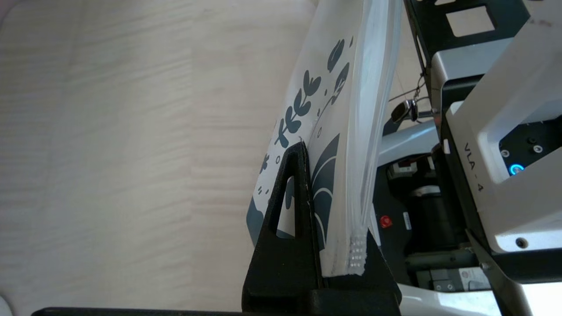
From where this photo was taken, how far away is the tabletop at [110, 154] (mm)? 244 mm
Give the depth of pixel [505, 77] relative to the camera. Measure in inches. 10.5 in
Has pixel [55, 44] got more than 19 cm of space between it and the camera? yes
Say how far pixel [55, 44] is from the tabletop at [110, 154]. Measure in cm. 16.4 cm
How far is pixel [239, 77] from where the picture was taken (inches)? 10.1 in
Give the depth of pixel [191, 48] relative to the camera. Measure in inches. 10.9 in
